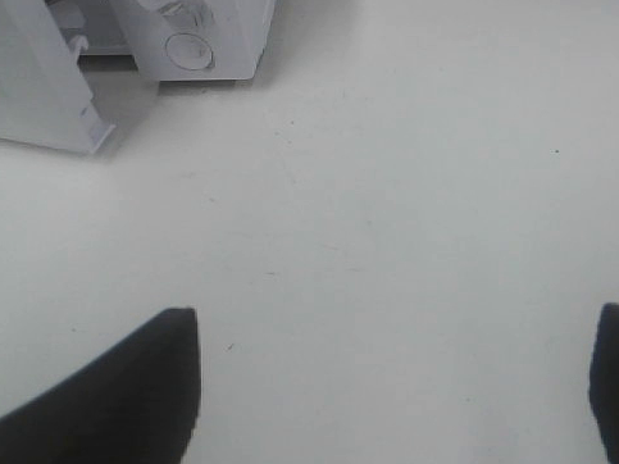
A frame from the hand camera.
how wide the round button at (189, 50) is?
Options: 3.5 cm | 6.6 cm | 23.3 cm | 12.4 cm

3.5 cm

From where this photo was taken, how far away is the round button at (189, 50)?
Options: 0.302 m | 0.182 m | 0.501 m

0.501 m

